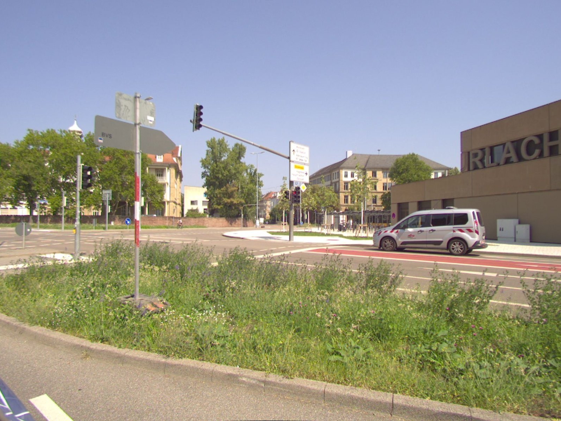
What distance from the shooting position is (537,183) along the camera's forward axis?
790 inches

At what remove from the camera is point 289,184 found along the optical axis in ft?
72.6

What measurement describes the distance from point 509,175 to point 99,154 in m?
71.8

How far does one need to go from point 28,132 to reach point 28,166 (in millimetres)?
18024

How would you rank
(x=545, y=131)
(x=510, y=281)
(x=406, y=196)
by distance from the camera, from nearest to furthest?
(x=510, y=281) < (x=545, y=131) < (x=406, y=196)

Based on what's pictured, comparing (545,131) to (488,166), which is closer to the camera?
(545,131)

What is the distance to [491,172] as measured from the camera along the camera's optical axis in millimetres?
23071

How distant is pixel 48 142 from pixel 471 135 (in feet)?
227

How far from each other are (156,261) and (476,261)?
980 centimetres

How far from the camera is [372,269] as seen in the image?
9922mm

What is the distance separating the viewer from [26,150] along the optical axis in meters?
72.0

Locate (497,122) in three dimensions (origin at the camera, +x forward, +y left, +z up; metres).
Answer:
(22.77, -13.83, 5.46)

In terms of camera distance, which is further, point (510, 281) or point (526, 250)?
point (526, 250)

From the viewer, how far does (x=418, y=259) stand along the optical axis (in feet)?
39.4

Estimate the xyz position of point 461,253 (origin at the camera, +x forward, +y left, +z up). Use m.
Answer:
(13.45, -6.83, -1.57)

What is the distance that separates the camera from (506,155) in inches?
868

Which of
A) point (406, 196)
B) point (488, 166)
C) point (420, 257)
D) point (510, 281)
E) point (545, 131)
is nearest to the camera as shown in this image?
point (510, 281)

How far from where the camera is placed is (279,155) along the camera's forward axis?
21266mm

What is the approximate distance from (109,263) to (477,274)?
28.6 feet

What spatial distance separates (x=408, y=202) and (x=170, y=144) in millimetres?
29651

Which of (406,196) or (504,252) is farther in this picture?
(406,196)

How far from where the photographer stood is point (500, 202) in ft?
73.5

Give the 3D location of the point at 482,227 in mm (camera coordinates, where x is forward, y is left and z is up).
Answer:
(13309, -7543, -619)
